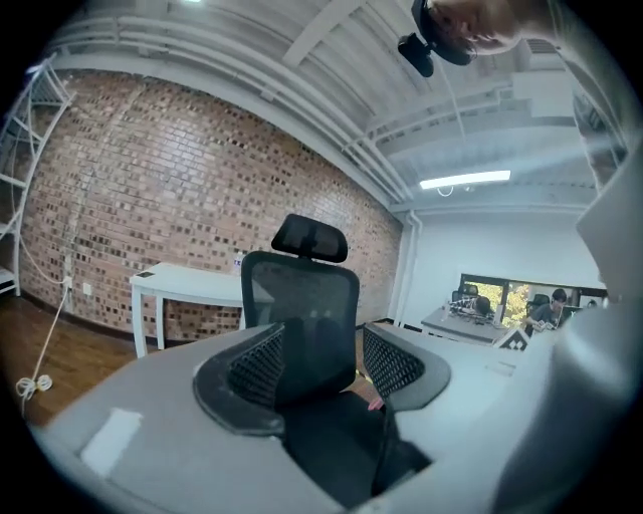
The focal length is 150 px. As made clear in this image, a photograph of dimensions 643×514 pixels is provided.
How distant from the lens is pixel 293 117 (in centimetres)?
145.1

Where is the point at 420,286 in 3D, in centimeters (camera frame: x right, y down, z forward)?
(200.3, 70.8, 274.4)

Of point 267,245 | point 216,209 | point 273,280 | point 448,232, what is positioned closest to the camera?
point 273,280

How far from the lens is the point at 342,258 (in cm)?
71.6

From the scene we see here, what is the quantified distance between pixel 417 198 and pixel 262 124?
9.074 feet

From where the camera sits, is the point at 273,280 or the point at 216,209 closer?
the point at 273,280

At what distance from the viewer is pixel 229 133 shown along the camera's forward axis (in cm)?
107.8

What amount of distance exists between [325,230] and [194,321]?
4.501 feet

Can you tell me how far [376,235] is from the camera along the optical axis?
8.698 ft

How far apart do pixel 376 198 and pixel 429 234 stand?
1452 mm

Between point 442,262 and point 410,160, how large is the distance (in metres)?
2.024

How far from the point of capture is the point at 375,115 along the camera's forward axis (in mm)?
1473

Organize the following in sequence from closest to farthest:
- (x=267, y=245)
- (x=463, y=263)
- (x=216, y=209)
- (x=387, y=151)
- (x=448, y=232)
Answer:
1. (x=216, y=209)
2. (x=267, y=245)
3. (x=387, y=151)
4. (x=463, y=263)
5. (x=448, y=232)

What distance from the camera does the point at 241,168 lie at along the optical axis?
47.70 inches

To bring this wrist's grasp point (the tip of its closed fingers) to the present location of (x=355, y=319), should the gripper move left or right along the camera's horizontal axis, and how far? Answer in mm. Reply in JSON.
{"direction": "right", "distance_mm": 139}

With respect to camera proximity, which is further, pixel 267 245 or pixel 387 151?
pixel 387 151

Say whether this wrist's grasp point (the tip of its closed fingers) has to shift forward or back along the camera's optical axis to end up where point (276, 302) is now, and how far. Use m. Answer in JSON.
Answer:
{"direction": "forward", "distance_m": 0.389}

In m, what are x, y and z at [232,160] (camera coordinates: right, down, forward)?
(-0.822, -0.846, 1.147)

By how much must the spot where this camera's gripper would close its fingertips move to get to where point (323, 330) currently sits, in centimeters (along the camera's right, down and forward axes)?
(-0.5, 25.0, 43.3)

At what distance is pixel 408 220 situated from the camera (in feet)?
9.454

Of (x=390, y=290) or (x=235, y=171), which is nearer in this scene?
(x=235, y=171)

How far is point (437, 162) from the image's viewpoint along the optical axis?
1.905 meters

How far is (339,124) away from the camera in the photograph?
61.06 inches

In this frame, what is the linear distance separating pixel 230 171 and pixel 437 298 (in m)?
3.715

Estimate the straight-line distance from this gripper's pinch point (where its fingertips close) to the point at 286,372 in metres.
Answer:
0.489

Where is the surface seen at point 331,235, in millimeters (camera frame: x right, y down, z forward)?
(40, -77, 688)

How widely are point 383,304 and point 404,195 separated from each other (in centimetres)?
225.6
